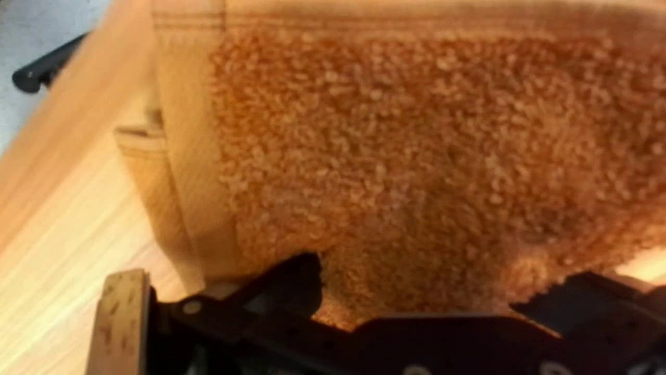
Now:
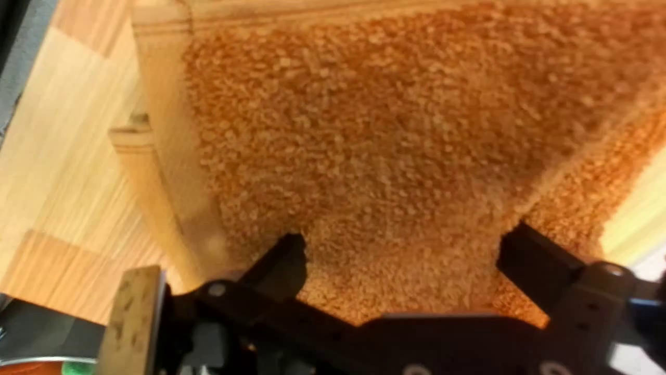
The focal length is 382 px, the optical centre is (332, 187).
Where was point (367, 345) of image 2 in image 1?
on the gripper
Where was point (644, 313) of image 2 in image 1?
out of view
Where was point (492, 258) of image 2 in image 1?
out of view
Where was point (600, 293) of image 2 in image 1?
on the gripper
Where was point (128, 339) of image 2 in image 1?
on the gripper
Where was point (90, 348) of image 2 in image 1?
out of view
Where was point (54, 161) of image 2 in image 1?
out of view
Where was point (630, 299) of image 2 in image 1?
on the gripper
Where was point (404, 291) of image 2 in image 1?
out of view
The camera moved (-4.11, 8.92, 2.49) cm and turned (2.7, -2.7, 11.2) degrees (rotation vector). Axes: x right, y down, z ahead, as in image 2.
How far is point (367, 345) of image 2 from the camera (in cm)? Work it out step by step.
Same point in image 1: it moves with the camera, so can't triangulate
Depth ≈ 7.9 cm
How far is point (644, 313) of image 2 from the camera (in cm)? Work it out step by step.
Same point in image 1: out of view, so can't triangulate
Depth ≈ 9.9 cm
